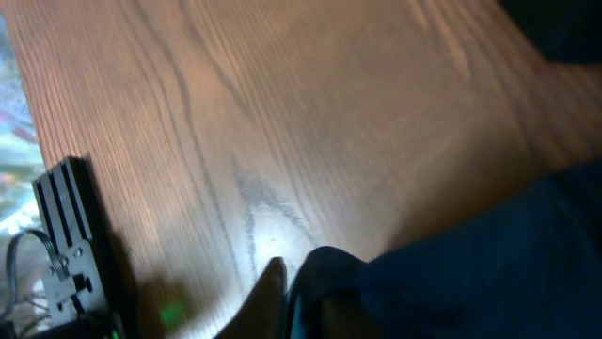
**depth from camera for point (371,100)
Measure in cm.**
27.9 centimetres

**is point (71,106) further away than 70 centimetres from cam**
No

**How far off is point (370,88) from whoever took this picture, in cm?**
28.1 centimetres

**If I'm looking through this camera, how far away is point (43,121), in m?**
0.395 metres

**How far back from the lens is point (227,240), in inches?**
11.6 inches

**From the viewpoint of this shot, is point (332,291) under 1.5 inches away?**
No

